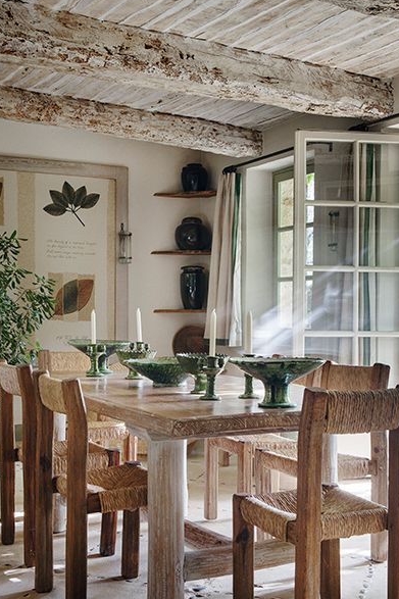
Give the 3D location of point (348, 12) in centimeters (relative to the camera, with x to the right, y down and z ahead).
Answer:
(72, -138, 390)

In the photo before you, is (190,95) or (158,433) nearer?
(158,433)

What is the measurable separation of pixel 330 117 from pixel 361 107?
2.14 feet

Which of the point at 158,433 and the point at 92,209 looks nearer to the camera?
the point at 158,433

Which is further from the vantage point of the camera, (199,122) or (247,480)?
(199,122)

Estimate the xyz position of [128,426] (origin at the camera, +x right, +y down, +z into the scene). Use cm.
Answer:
(-25, 45, 286)

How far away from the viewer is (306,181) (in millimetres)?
5041

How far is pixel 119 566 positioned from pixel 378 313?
2.46m

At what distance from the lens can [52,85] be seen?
5.38 metres

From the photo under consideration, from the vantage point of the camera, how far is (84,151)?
6737 millimetres

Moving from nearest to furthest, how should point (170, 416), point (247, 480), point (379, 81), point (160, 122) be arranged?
point (170, 416), point (247, 480), point (379, 81), point (160, 122)

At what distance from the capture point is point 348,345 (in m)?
5.04

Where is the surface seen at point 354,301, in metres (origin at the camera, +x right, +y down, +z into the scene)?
(0.96, 0.01, 5.03)

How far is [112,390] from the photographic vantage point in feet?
10.7

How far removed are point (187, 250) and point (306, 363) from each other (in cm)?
432

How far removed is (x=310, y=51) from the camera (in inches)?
177

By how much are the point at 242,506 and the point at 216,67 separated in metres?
2.70

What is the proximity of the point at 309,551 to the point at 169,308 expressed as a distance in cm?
490

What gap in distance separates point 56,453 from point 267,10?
2290mm

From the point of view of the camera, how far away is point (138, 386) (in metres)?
3.41

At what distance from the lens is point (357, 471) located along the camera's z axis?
11.4 feet

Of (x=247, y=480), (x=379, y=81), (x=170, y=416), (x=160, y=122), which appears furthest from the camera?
(x=160, y=122)

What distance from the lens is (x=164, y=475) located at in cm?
270
